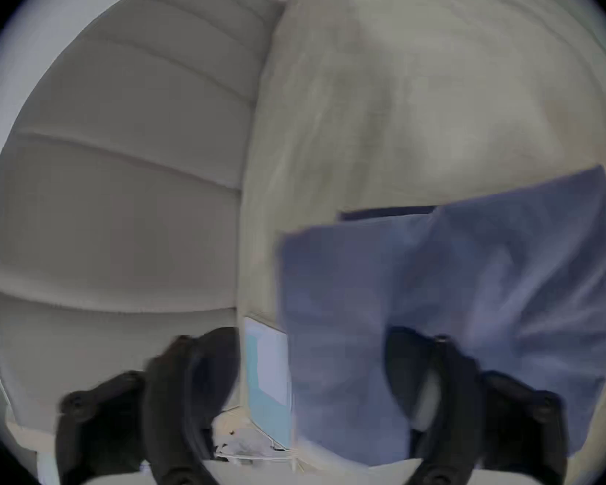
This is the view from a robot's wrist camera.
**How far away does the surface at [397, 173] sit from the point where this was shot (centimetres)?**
Approx. 16.3 cm

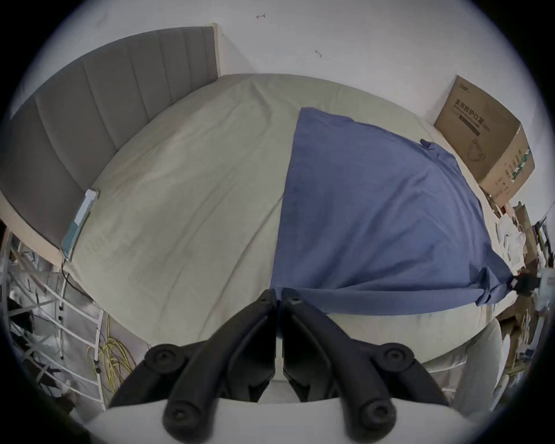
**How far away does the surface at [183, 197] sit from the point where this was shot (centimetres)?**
Approx. 21.6 cm

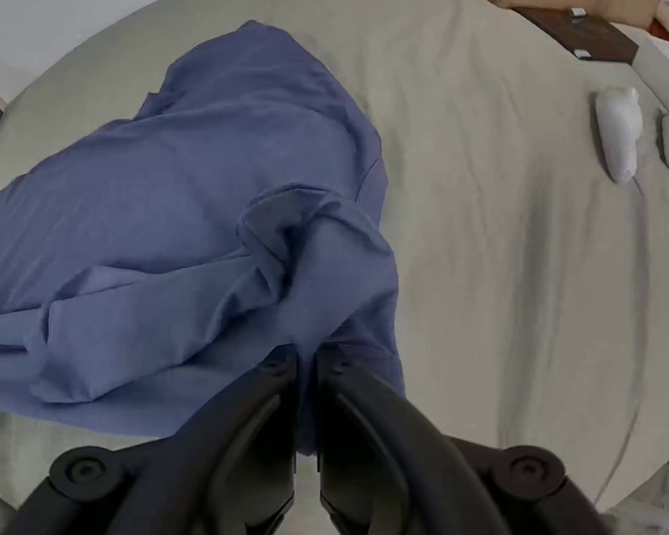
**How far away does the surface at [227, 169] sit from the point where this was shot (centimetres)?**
Approx. 19.9 cm

